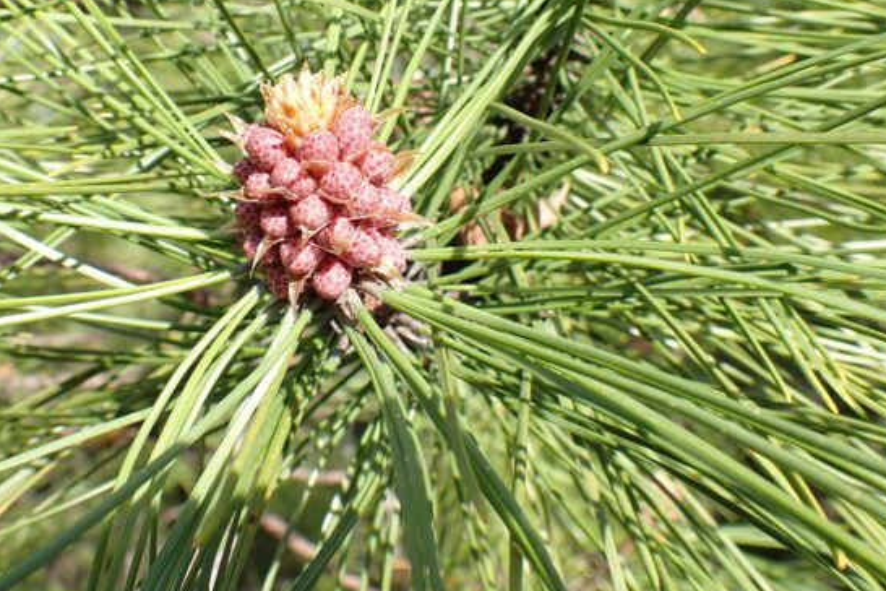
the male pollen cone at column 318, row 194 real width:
27 mm.
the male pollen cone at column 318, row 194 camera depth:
226 mm.
